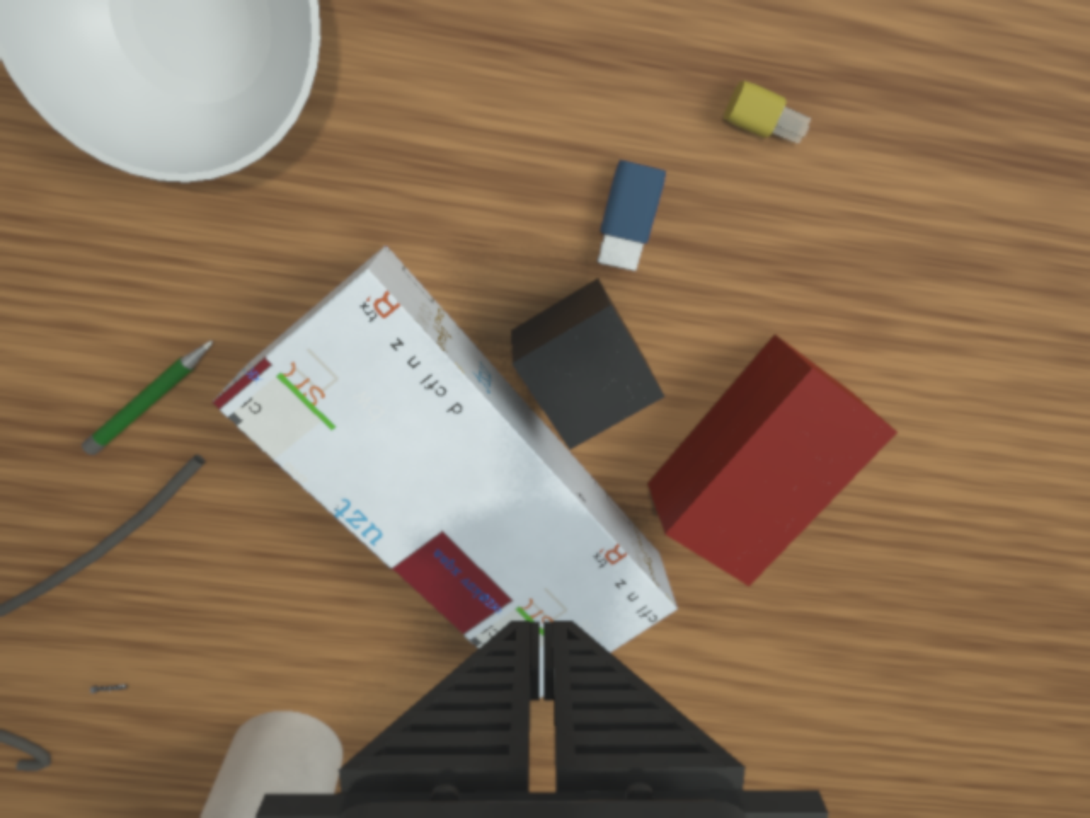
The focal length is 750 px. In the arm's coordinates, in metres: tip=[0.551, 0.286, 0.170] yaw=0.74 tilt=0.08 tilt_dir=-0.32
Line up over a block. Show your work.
Block: at (583, 365)
Spot straight below the gripper: (524, 354)
Gap right in the picture ≈ 0.026 m
Gap up in the picture ≈ 0.013 m
Picture right, in the arm's axes = (cos(yaw), sin(yaw)) = (cos(0.74), sin(0.74)) = (0.738, 0.674)
Picture up, in the arm's axes = (-sin(yaw), cos(yaw)) = (-0.674, 0.738)
Move = gap right * picture right + gap up * picture up = 0.026 * (0.738, 0.674) + 0.013 * (-0.674, 0.738) = (0.010, 0.027) m
New position = tip + move = (0.551, 0.286) + (0.010, 0.027) = (0.561, 0.313) m
Distance to move = sqrt(0.010^2 + 0.027^2) = 0.029 m
Already lined up (within 0.02 m)? 0.029 >= 0.02, so no
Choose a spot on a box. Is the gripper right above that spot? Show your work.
Box: at (443, 466)
Spot straight below the gripper: (524, 354)
Gap right in the picture ≈ -0.039 m
Gap up in the picture ≈ -0.036 m
Picture right, in the arm's axes = (cos(yaw), sin(yaw)) = (cos(0.74), sin(0.74)) = (0.738, 0.674)
Picture up, in the arm's axes = (-sin(yaw), cos(yaw)) = (-0.674, 0.738)
Move = gap right * picture right + gap up * picture up = -0.039 * (0.738, 0.674) + (-0.036) * (-0.674, 0.738) = (-0.005, -0.053) m
New position = tip + move = (0.551, 0.286) + (-0.005, -0.053) = (0.546, 0.233) m
Distance to move = sqrt((-0.005)^2 + (-0.053)^2) = 0.053 m
Lined up (within 0.02 m)? 0.053 >= 0.02, so no
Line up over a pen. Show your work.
Pen: at (143, 401)
Spot straight below the gripper: (524, 354)
Gap right in the picture ≈ -0.194 m
Gap up in the picture ≈ -0.018 m
Picture right, in the arm's axes = (cos(yaw), sin(yaw)) = (cos(0.74), sin(0.74)) = (0.738, 0.674)
Picture up, in the arm's axes = (-sin(yaw), cos(yaw)) = (-0.674, 0.738)
Move = gap right * picture right + gap up * picture up = -0.194 * (0.738, 0.674) + (-0.018) * (-0.674, 0.738) = (-0.131, -0.144) m
New position = tip + move = (0.551, 0.286) + (-0.131, -0.144) = (0.420, 0.142) m
Distance to move = sqrt((-0.131)^2 + (-0.144)^2) = 0.195 m
Already lined up (within 0.02 m)? 0.195 >= 0.02, so no
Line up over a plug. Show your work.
Plug: at (631, 213)
Spot straight below the gripper: (524, 354)
Gap right in the picture ≈ 0.050 m
Gap up in the picture ≈ 0.073 m
Picture right, in the arm's axes = (cos(yaw), sin(yaw)) = (cos(0.74), sin(0.74)) = (0.738, 0.674)
Picture up, in the arm's axes = (-sin(yaw), cos(yaw)) = (-0.674, 0.738)
Move = gap right * picture right + gap up * picture up = 0.050 * (0.738, 0.674) + 0.073 * (-0.674, 0.738) = (-0.012, 0.088) m
New position = tip + move = (0.551, 0.286) + (-0.012, 0.088) = (0.539, 0.374) m
Distance to move = sqrt((-0.012)^2 + 0.088^2) = 0.089 m
Already lined up (within 0.02 m)? 0.089 >= 0.02, so no
